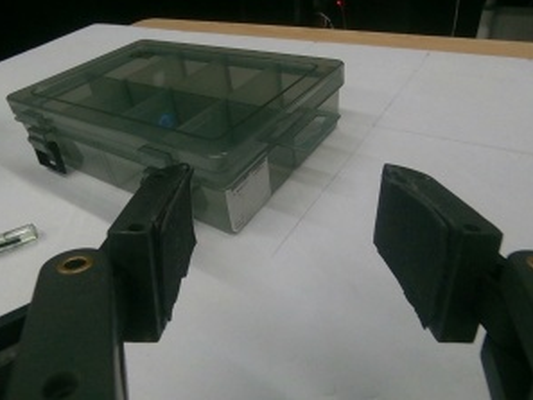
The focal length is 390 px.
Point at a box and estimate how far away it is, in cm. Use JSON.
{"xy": [227, 110], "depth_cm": 23.5}
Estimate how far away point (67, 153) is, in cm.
26.2
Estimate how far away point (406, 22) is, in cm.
156.9
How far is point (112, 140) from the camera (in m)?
0.215
